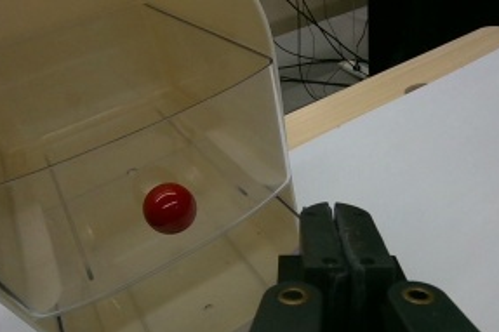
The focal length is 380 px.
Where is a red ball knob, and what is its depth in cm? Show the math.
Pixel: (169, 204)
Edges: (143, 208), (195, 208)
Size in pixels = 195 - 143 = 52 px
True size ≈ 1.7 cm
Distance from the camera = focal length * true size / size in pixels = 380 * 1.7 / 52 = 12.4 cm
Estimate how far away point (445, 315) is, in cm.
6.5
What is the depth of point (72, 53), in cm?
25.0
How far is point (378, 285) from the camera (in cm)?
7.9
